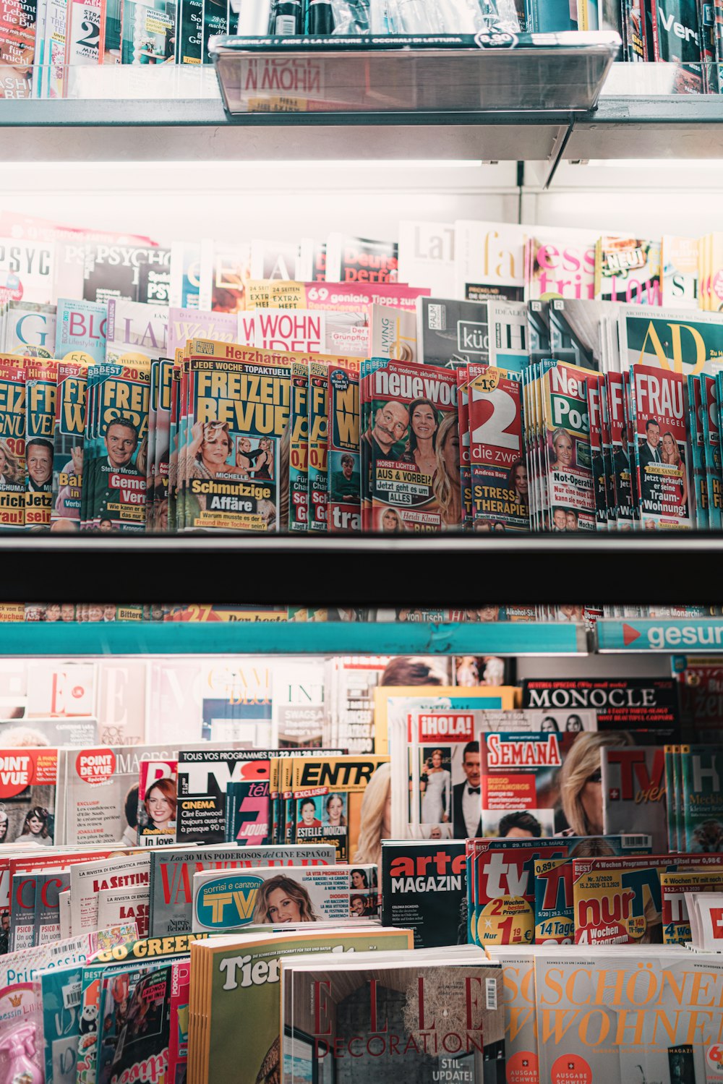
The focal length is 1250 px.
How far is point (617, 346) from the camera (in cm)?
172.8
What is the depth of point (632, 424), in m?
1.660
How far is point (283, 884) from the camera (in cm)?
153.2
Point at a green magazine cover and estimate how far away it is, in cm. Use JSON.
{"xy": [119, 447], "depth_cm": 165.4}
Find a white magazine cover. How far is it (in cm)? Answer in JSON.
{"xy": [105, 792], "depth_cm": 182.1}
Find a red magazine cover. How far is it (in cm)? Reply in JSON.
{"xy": [661, 449], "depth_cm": 166.0}
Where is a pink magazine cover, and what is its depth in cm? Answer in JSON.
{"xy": [559, 264], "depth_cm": 207.4}
